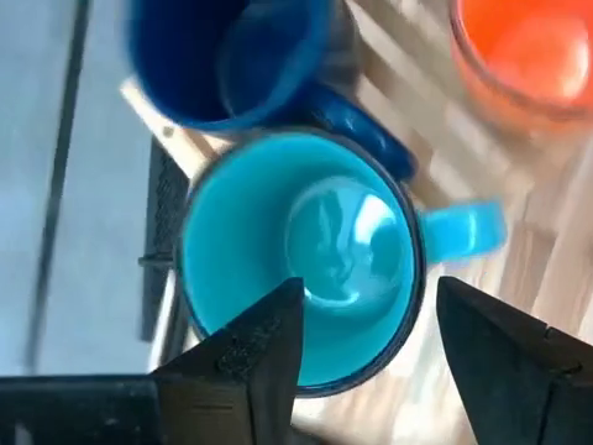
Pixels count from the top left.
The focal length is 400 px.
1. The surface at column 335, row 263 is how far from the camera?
I'd say 213 mm.
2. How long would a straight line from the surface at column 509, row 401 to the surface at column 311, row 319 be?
I get 146 mm.
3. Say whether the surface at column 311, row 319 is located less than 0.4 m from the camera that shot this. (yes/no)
yes
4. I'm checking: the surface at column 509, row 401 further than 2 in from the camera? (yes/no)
yes
